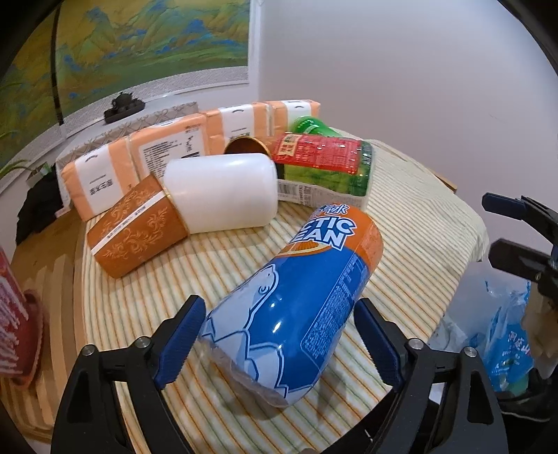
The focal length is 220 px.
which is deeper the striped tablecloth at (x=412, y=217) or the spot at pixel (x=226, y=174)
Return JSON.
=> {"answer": "striped tablecloth at (x=412, y=217)"}
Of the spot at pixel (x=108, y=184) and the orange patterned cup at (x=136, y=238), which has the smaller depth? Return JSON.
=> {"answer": "orange patterned cup at (x=136, y=238)"}
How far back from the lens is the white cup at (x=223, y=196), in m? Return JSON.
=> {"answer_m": 0.169}
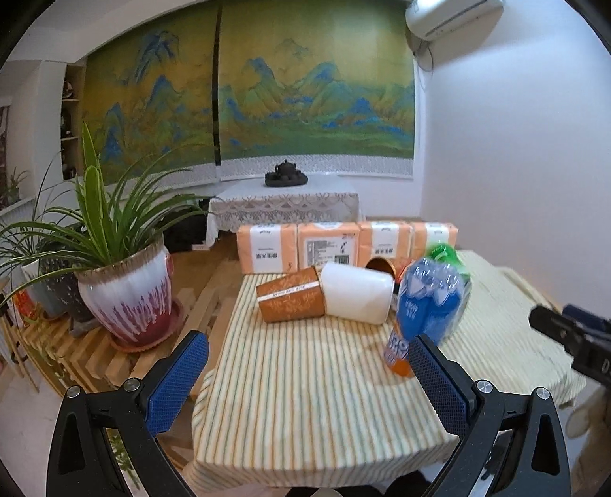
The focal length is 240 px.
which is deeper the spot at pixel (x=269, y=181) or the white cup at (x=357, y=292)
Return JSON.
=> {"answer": "spot at pixel (x=269, y=181)"}
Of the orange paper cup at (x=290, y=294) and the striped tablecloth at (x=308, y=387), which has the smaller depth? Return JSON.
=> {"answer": "striped tablecloth"}
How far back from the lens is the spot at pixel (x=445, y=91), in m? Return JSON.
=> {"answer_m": 1.210}
